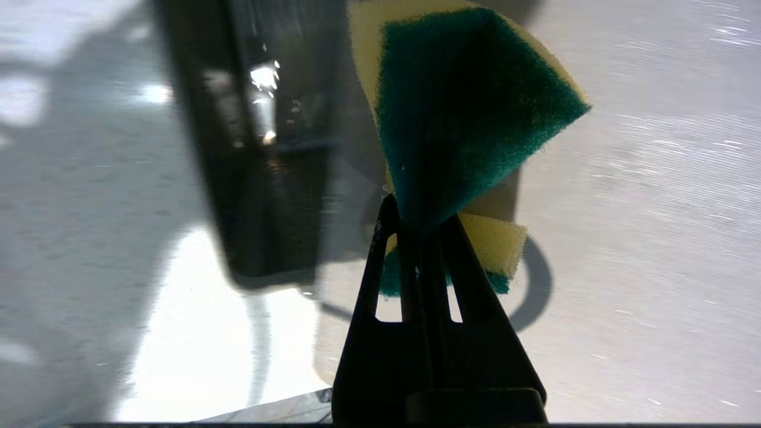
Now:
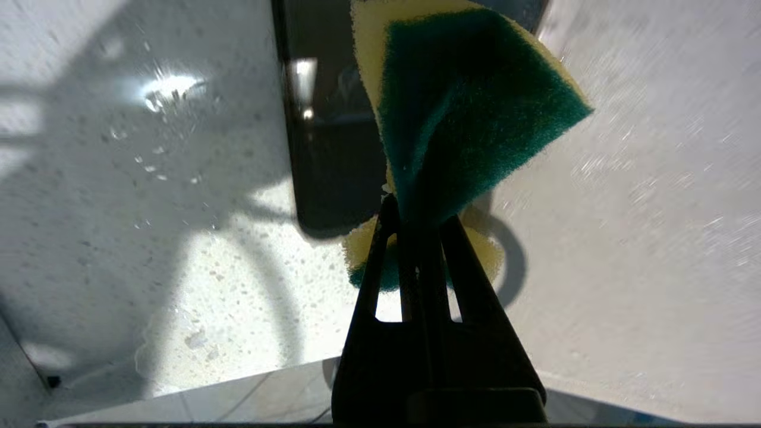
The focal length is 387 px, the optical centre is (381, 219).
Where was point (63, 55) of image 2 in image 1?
out of view
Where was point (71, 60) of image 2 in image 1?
out of view
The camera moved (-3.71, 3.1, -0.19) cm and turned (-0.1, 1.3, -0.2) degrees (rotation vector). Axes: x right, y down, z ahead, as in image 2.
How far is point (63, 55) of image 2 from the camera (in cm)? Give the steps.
Same point in image 1: out of view, so can't triangulate
Depth ≈ 16.2 cm
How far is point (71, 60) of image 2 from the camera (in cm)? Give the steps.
Same point in image 1: out of view, so can't triangulate
Depth ≈ 16.4 cm
